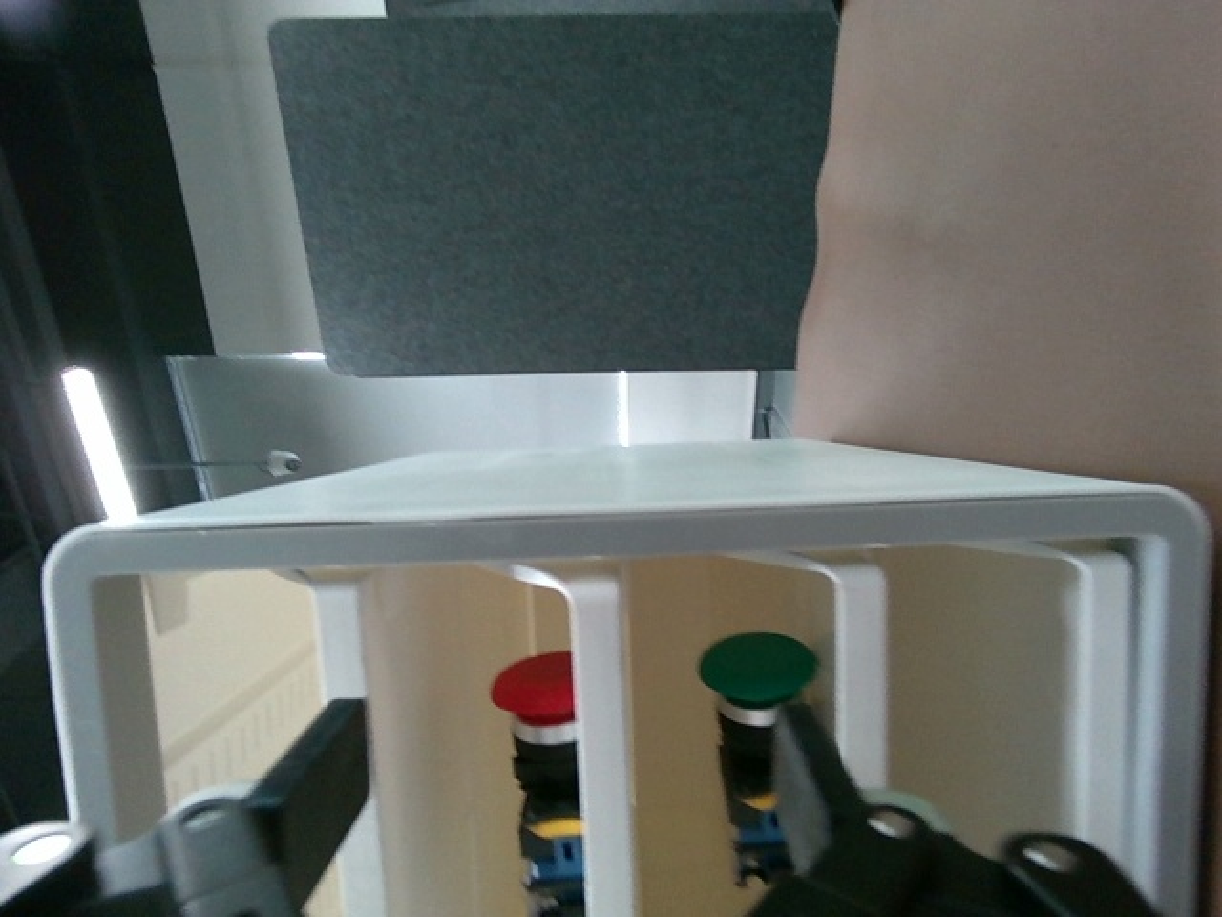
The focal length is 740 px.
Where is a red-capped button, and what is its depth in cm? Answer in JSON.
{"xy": [543, 688], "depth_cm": 23.0}
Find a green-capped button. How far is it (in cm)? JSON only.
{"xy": [760, 667], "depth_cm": 24.2}
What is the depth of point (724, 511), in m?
0.178
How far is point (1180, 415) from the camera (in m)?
0.197
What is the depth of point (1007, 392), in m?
0.287
